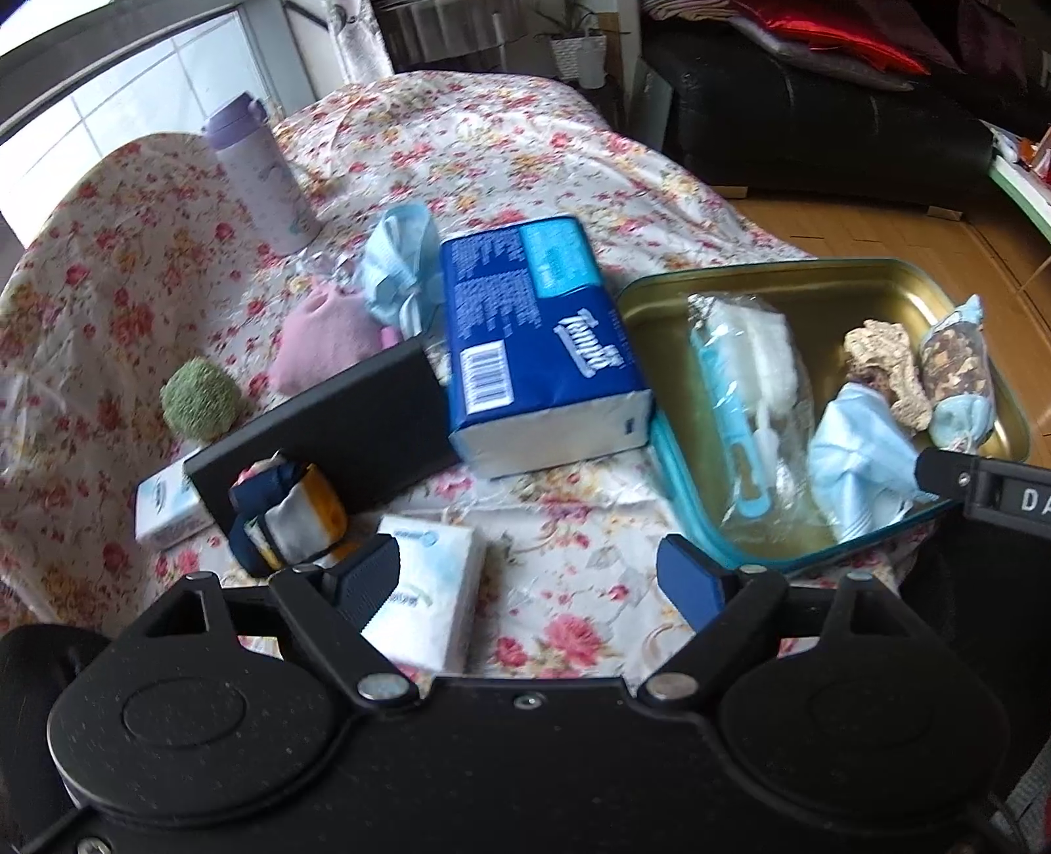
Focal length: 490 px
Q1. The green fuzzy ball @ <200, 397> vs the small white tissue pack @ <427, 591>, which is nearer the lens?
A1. It looks like the small white tissue pack is nearer.

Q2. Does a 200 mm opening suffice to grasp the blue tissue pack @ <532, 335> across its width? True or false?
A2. True.

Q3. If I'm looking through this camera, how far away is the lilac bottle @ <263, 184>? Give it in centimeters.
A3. 40 cm from the camera.

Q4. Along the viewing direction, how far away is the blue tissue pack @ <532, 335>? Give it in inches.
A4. Around 10 in.

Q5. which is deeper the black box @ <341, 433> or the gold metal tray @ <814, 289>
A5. Looks like the gold metal tray.

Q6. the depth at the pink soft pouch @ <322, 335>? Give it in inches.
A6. Somewhere near 12 in.

